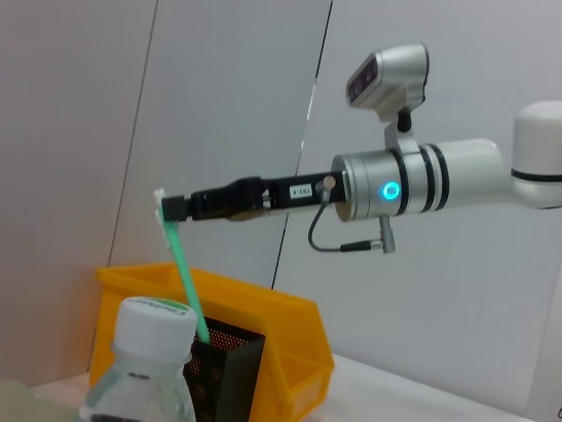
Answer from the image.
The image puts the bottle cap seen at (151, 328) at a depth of 0.24 m.
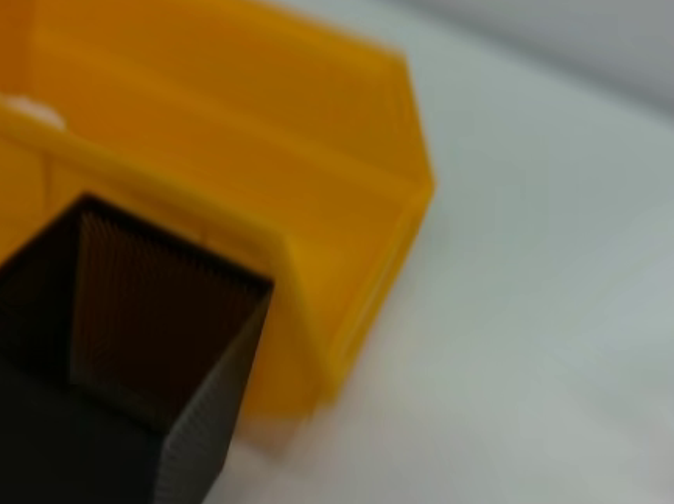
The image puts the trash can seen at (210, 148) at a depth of 0.48 m.
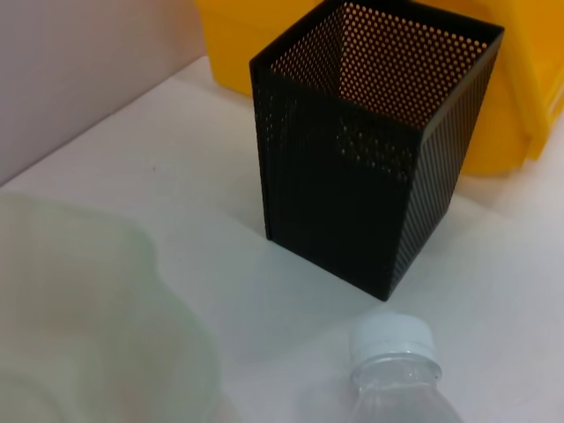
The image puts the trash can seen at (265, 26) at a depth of 0.32 m.
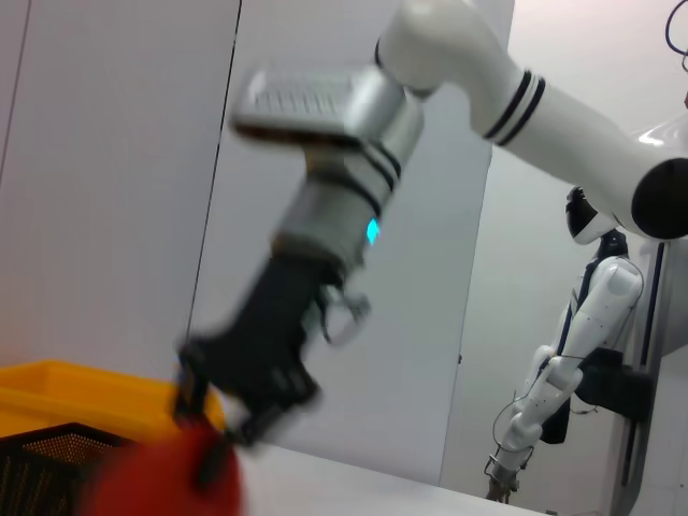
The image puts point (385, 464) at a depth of 0.93 m.
